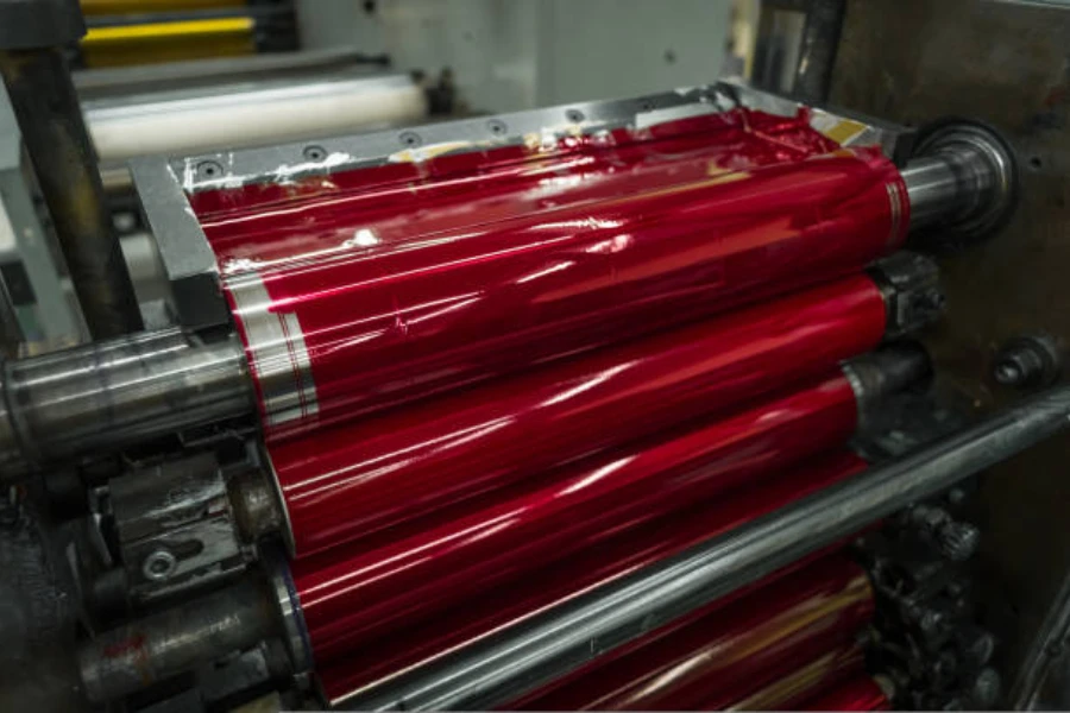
Query: Out of the metal frame @ column 422, row 145 and the greasy metal part @ column 175, row 641, which one is the farther away?
A: the metal frame B: the greasy metal part
Result: A
Query: How wide should I open the fingers to get around the metal bolt @ column 1027, row 363?
A: 28 centimeters B: 4 centimeters C: 15 centimeters D: 8 centimeters
Result: B
Query: Guess the length of the metal frame @ column 422, row 145.
A: 100 centimeters B: 216 centimeters C: 47 centimeters
Result: C
